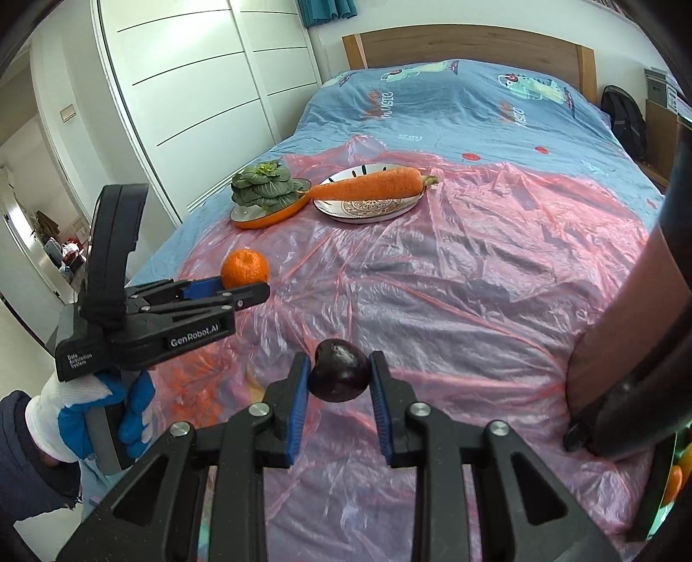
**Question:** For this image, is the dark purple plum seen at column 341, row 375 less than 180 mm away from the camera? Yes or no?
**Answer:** yes

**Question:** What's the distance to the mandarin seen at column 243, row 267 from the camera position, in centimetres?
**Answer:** 22.1 cm

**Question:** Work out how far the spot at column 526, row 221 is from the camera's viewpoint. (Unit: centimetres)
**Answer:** 28.6 cm

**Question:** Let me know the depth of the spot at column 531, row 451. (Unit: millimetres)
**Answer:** 51 mm

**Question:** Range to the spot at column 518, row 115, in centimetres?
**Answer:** 65.0 cm

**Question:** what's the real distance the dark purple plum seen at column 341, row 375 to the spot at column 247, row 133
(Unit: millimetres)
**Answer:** 1339 mm

